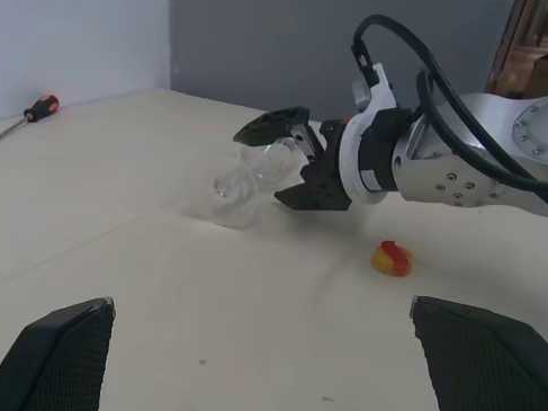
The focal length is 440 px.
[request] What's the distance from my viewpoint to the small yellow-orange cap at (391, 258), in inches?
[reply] 13 in
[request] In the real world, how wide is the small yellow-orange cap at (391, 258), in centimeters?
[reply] 3 cm
